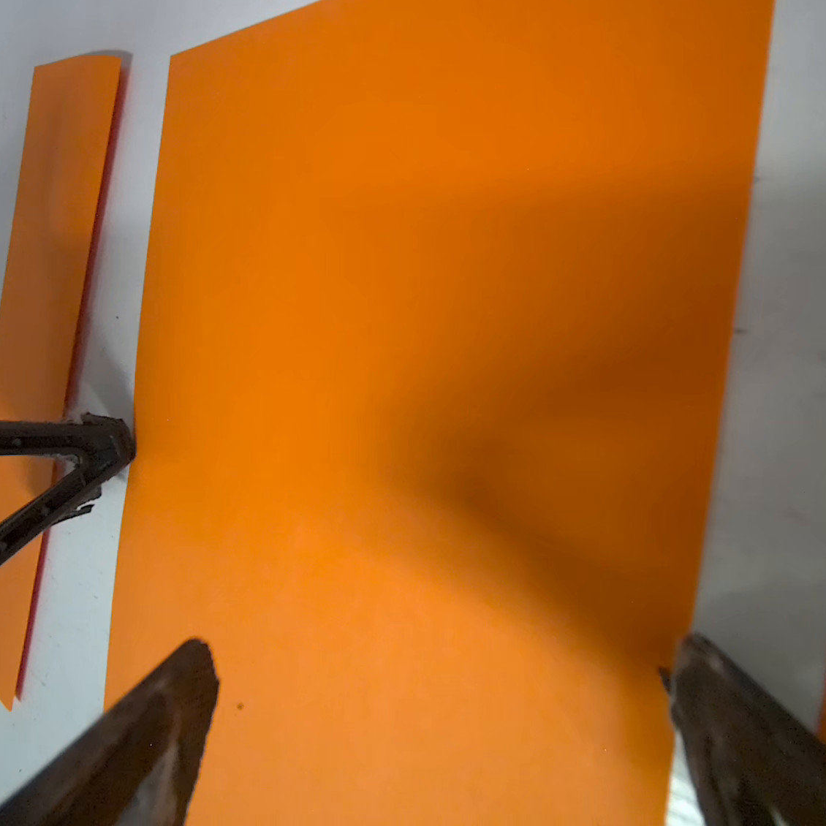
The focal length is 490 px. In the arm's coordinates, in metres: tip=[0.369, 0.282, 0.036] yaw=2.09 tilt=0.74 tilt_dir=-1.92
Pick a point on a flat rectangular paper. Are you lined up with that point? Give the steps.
Flat rectangular paper: at (419, 330)
Going straight down, the gripper lands at: (495, 620)
Error right in the image ~ -0.021 m
Error up in the image ~ 0.066 m
Image right, in the arm's axes = (cos(yaw), sin(yaw)) = (cos(2.09), sin(2.09)) = (-0.496, 0.868)
Image up, in the arm's axes = (-sin(yaw), cos(yaw)) = (-0.868, -0.496)
Move = error right * image right + error up * image up = -0.021 * (-0.496, 0.868) + 0.066 * (-0.868, -0.496) = (-0.047, -0.051) m
Target = tip + move = (0.369, 0.282) + (-0.047, -0.051) = (0.322, 0.231) m
Length of the move = sqrt((-0.047)**2 + (-0.051)**2) = 0.069 m
Lined up (within 0.02 m)? 0.069 >= 0.02, so no
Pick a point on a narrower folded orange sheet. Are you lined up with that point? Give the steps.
Narrower folded orange sheet: at (54, 254)
Going straight down, the gripper lands at: (495, 620)
Error right in the image ~ -0.234 m
Error up in the image ~ 0.120 m
Image right, in the arm's axes = (cos(yaw), sin(yaw)) = (cos(2.09), sin(2.09)) = (-0.496, 0.868)
Image up, in the arm's axes = (-sin(yaw), cos(yaw)) = (-0.868, -0.496)
Move = error right * image right + error up * image up = -0.234 * (-0.496, 0.868) + 0.120 * (-0.868, -0.496) = (0.012, -0.263) m
Target = tip + move = (0.369, 0.282) + (0.012, -0.263) = (0.381, 0.019) m
Length of the move = sqrt(0.012**2 + (-0.263)**2) = 0.263 m
Lined up (within 0.02 m)? 0.263 >= 0.02, so no
